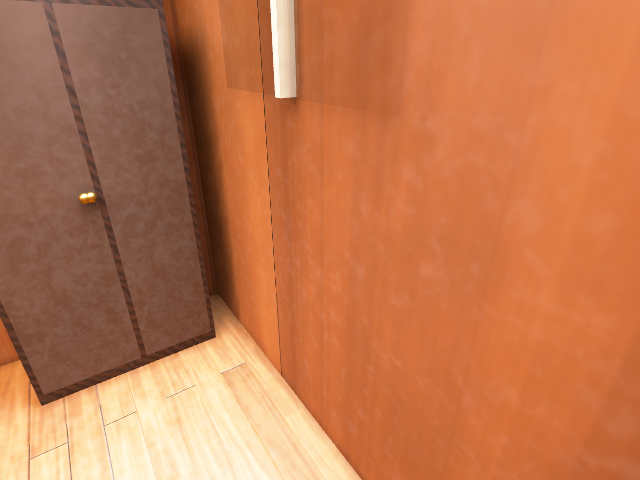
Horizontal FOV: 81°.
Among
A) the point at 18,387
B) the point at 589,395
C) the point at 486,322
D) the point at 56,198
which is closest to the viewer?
the point at 589,395

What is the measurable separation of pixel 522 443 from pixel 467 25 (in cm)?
72.6

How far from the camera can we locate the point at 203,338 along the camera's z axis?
1892 mm

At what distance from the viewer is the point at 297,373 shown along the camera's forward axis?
1528 mm

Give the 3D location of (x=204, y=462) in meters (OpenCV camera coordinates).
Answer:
(-0.412, 0.794, 1.339)

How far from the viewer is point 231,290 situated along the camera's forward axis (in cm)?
202.3

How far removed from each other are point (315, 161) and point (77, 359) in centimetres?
134.6

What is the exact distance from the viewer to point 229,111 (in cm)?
143.0

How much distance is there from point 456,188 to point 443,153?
0.067 metres

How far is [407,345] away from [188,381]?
3.858 ft

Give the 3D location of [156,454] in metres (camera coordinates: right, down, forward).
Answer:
(-0.596, 0.781, 1.366)

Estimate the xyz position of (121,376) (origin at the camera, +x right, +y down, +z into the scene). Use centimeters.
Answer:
(-89.9, 61.8, 169.9)

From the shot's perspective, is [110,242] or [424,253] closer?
[424,253]

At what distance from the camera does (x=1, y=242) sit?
127.6 cm

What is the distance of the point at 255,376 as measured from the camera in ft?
5.570

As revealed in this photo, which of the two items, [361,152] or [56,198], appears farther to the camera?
[56,198]

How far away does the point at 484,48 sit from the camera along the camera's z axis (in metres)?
0.564

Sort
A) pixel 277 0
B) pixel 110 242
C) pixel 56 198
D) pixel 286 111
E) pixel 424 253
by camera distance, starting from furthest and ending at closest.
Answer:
1. pixel 110 242
2. pixel 56 198
3. pixel 286 111
4. pixel 277 0
5. pixel 424 253

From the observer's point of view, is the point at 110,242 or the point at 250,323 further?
the point at 250,323

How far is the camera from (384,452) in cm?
110.9

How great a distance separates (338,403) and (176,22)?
1.714 metres

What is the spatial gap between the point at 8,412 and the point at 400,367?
5.351ft

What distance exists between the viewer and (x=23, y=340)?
1426 millimetres
